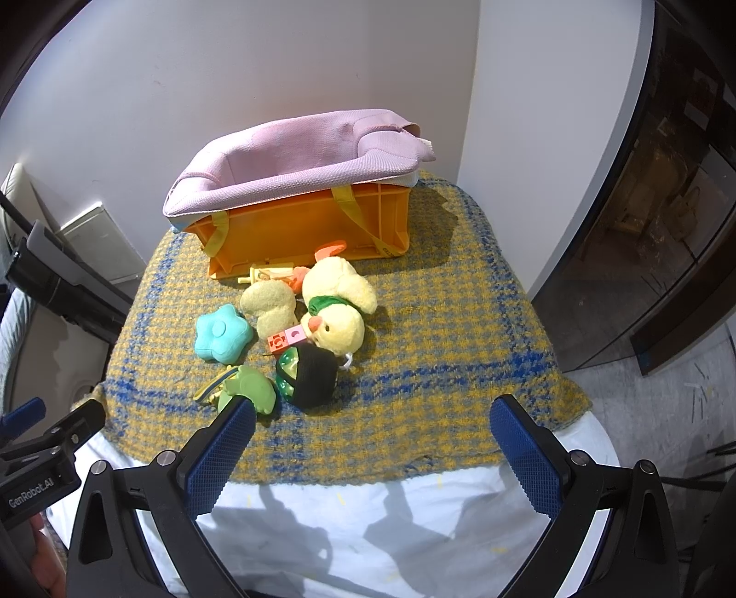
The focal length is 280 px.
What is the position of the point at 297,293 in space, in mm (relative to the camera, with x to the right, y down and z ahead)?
(-85, -21, 306)

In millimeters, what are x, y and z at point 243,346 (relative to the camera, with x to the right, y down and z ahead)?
(-147, 39, 291)

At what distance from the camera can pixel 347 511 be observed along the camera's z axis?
0.210 metres

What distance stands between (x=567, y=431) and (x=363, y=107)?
0.584 m

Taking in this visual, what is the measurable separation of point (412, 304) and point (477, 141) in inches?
13.73

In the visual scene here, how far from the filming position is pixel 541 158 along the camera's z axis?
28.7 centimetres

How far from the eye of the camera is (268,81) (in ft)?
1.079

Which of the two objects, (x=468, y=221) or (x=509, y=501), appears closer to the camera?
(x=509, y=501)

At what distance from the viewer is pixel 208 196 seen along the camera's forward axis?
230mm

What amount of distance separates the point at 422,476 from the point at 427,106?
1.857ft

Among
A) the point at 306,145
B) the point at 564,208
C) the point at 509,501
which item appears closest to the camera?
the point at 509,501

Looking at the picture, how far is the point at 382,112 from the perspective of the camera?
0.329 m

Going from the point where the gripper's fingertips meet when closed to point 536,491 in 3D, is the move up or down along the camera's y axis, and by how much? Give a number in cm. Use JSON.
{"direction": "down", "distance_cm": 2.1}

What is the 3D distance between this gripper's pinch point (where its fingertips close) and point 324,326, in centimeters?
14.2

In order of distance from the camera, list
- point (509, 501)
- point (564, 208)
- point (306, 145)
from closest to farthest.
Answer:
point (509, 501) < point (564, 208) < point (306, 145)

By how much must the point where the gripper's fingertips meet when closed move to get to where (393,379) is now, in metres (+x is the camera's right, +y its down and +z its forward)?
(0.019, 0.032, 0.150)

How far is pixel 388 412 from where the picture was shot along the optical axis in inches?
10.32

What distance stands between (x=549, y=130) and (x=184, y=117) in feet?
1.866

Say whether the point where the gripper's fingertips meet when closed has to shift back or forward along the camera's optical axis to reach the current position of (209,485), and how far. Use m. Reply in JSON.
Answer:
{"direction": "back", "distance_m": 0.065}

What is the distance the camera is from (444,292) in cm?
33.7

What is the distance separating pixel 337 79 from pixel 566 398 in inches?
22.87

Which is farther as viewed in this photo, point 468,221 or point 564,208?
point 468,221

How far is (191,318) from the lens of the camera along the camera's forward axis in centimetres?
30.6

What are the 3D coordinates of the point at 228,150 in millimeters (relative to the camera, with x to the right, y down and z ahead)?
(-211, -234, 320)

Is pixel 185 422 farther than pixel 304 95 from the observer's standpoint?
No

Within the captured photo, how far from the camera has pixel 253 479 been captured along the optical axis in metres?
0.220

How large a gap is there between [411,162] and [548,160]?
200mm
